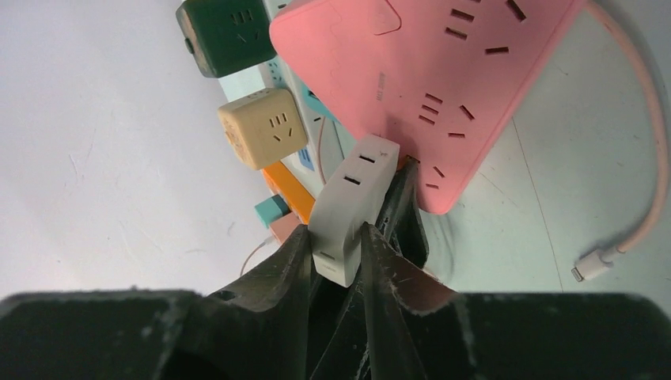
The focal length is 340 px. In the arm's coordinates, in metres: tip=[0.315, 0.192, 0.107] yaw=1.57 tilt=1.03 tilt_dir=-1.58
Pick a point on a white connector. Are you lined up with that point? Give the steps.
White connector: pixel (348, 203)
Where the gripper would land, going straight down: (391, 202)
Error right in the image ≈ 0.006 m (as if seen from straight overhead; perspective puts the point's pixel left of the landing spot)
Error up in the image ≈ 0.024 m
Image right, in the arm's axes = (cos(yaw), sin(yaw)) = (cos(1.57), sin(1.57)) = (0.001, 1.000)
Image up, in the arm's axes = (-sin(yaw), cos(yaw)) = (-1.000, 0.001)
Move = error right × image right + error up × image up = 0.006 × (0.001, 1.000) + 0.024 × (-1.000, 0.001) = (-0.024, 0.006) m
Target = tip + move = (0.315, 0.192) + (-0.024, 0.006) = (0.291, 0.198) m
Distance to move = √((-0.024)² + 0.006²) = 0.025 m
Lined up (within 0.02 m)? 0.025 ≥ 0.02, so no
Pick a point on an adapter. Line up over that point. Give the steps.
Adapter: pixel (262, 123)
Where the gripper would land, going straight down: (391, 202)
Error right in the image ≈ -0.157 m
Error up in the image ≈ -0.058 m (as if seen from straight overhead; perspective puts the point's pixel above the landing spot)
Image right, in the arm's axes = (cos(yaw), sin(yaw)) = (cos(1.57), sin(1.57)) = (0.001, 1.000)
Image up, in the arm's axes = (-sin(yaw), cos(yaw)) = (-1.000, 0.001)
Move = error right × image right + error up × image up = -0.157 × (0.001, 1.000) + (-0.058) × (-1.000, 0.001) = (0.058, -0.157) m
Target = tip + move = (0.315, 0.192) + (0.058, -0.157) = (0.373, 0.035) m
Distance to move = √(0.058² + (-0.157)²) = 0.167 m
Lined up already (within 0.02 m)? 0.167 ≥ 0.02, so no
